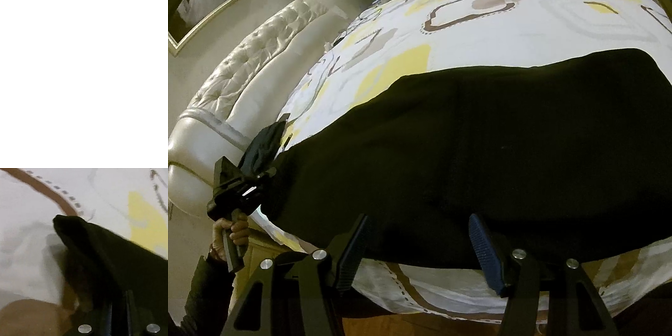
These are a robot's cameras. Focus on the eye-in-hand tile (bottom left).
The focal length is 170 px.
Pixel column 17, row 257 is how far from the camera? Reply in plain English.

The distance between the lens and pixel column 17, row 257 is 0.133 m.

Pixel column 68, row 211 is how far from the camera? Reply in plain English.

The distance between the lens and pixel column 68, row 211 is 0.191 m.

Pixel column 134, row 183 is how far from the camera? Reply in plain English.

The distance between the lens and pixel column 134, row 183 is 0.366 m.

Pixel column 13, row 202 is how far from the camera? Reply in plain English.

The distance between the lens and pixel column 13, row 202 is 0.145 m.

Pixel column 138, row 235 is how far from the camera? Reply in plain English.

The distance between the lens and pixel column 138, row 235 is 0.286 m.

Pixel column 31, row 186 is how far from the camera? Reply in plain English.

The distance between the lens and pixel column 31, row 186 is 0.165 m.

